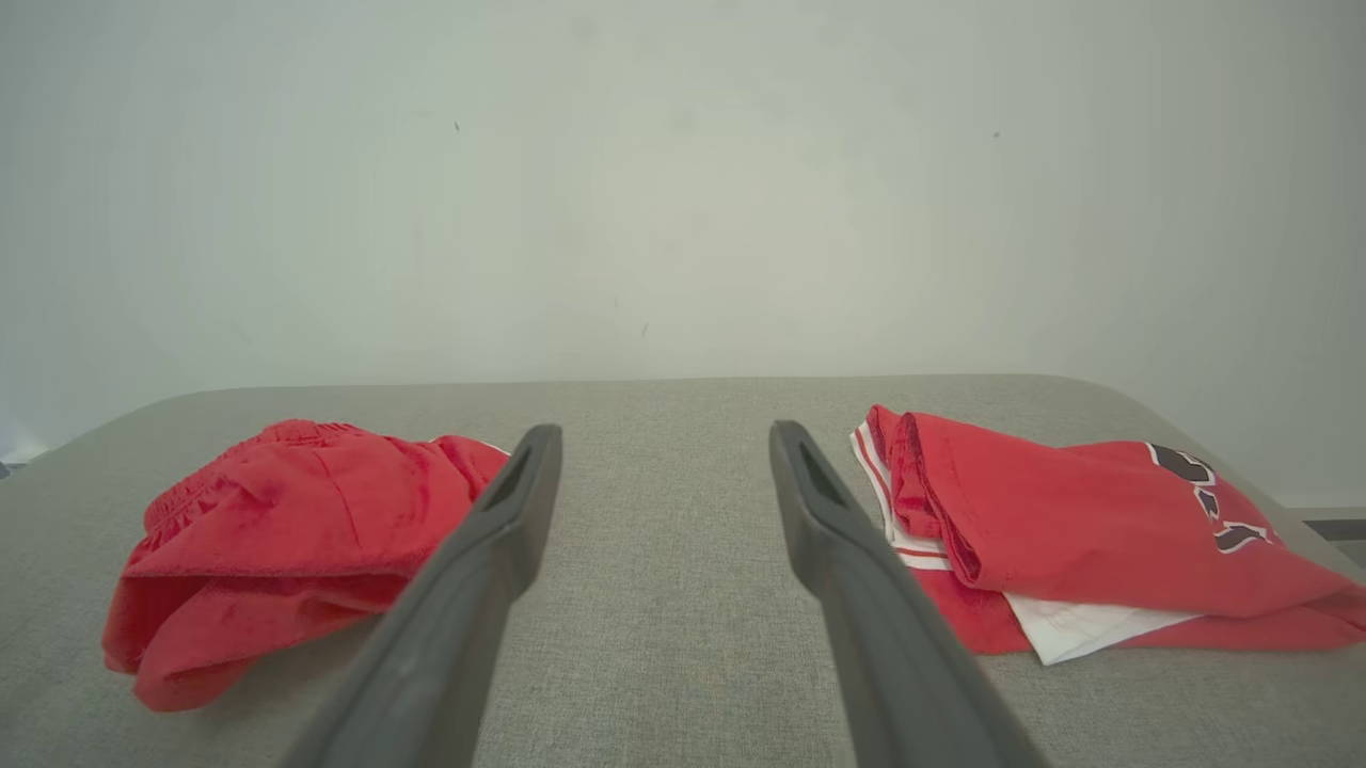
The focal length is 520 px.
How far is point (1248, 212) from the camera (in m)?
0.513
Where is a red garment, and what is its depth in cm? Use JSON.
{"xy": [296, 531], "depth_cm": 21.7}
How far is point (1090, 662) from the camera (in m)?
0.224
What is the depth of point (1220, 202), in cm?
51.3
